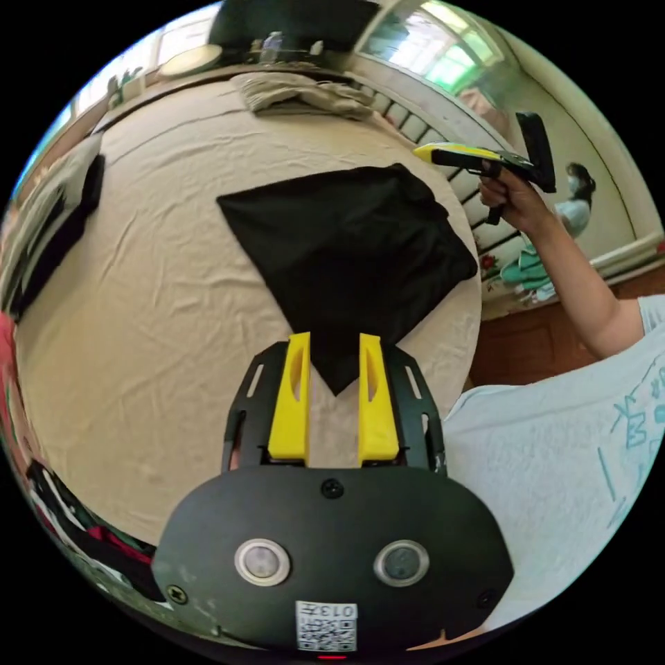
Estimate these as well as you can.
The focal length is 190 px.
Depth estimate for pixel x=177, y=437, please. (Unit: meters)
0.155 meters
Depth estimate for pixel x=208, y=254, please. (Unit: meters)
0.194 meters
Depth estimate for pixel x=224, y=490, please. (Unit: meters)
0.041 meters
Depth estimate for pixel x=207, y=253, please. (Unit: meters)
0.193 meters
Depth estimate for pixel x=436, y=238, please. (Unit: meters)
0.304 meters
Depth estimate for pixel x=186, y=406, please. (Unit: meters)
0.165 meters
